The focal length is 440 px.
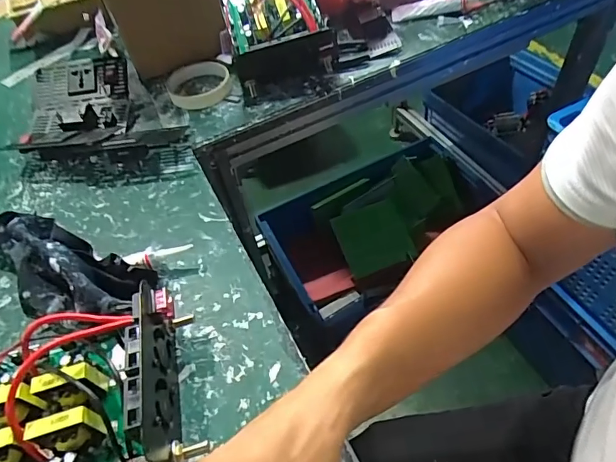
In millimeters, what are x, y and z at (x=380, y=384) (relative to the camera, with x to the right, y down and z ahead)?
(43, 91, 266)

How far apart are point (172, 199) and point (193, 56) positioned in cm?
26.4

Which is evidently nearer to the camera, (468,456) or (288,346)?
(288,346)

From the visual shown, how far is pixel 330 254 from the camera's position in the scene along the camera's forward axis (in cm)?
116.5

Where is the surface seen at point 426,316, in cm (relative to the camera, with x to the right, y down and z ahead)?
(8.0, 5.8, 30.3)

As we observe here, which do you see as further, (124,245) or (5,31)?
(5,31)

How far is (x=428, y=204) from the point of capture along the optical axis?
1.109 meters

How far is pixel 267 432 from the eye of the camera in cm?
22.7

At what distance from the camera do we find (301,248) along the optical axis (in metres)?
1.143

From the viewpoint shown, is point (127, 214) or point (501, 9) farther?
point (501, 9)

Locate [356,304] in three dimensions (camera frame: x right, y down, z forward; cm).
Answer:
(11.3, 17.0, 103.5)

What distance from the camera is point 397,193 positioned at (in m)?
1.105

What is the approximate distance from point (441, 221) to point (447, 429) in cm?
68.4

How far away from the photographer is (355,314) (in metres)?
1.031

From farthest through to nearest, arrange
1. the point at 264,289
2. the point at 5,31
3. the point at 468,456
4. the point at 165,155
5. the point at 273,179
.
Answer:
the point at 273,179
the point at 5,31
the point at 165,155
the point at 468,456
the point at 264,289

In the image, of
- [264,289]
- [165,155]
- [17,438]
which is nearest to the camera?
[17,438]

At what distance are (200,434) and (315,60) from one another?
44.3 centimetres

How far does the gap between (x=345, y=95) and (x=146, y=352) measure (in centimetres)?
41.5

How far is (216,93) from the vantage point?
0.581m

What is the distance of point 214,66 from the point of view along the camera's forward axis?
2.022ft

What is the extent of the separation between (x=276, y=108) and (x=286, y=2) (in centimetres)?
13.9

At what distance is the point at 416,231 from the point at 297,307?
37.2cm

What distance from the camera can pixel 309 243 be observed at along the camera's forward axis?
1144 mm
